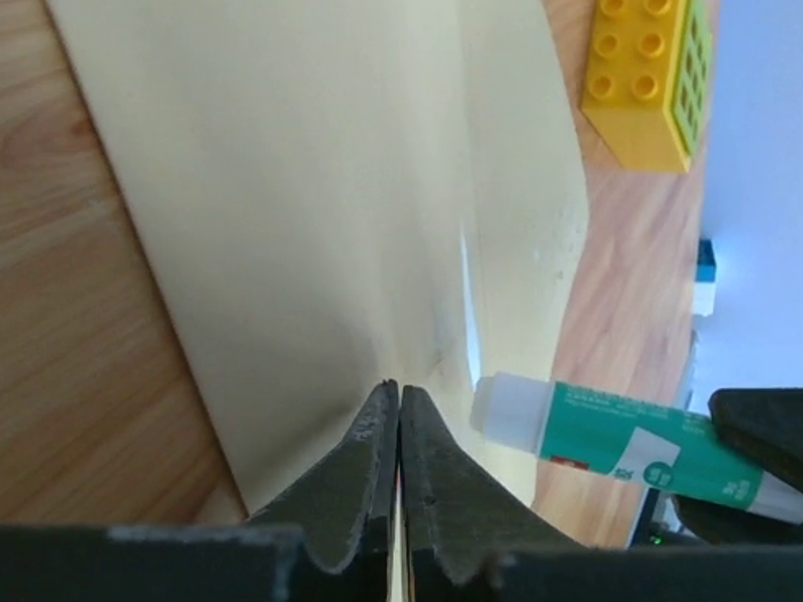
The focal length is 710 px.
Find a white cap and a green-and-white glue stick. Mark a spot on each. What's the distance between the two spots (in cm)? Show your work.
White cap: pixel (511, 405), depth ≈ 16.5 cm
Green-and-white glue stick: pixel (611, 434), depth ≈ 15.9 cm
Gap in the image plane ≈ 2.2 cm
Depth gap = 16.5 - 15.9 = 0.6 cm
Distance = sqrt(gap in the image plane^2 + depth gap^2) = sqrt(2.2^2 + 0.6^2) = 2.3 cm
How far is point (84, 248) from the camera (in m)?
0.093
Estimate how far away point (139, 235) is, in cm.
10.0
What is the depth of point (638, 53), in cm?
26.7
